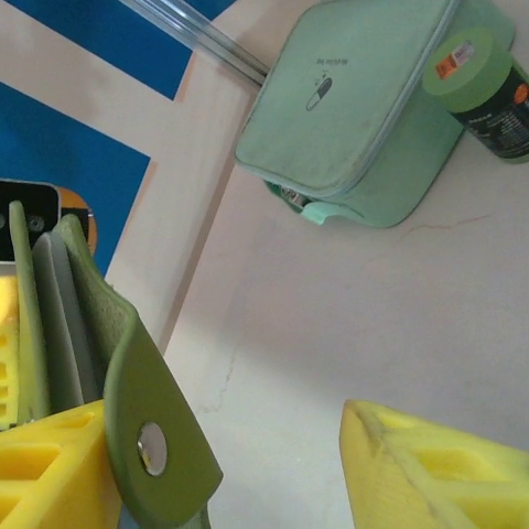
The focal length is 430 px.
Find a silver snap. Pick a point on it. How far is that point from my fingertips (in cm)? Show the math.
Where the fingertips would meet: at (235, 419), depth ≈ 9.4 cm
Silver snap: at (151, 443), depth ≈ 9.0 cm
Forward = object depth - fingertip depth = 9.0 - 9.4 = -0.4 cm
Right of the fingertips ≈ -1.8 cm
Down from the fingertips ≈ 0.4 cm
Straight-line distance = sqrt(forward^2 + right^2 + down^2) = sqrt((-0.4)^2 + (-1.8)^2 + 0.4^2) = 1.9 cm
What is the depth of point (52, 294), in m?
0.12
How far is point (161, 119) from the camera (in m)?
0.75
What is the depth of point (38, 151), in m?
0.65
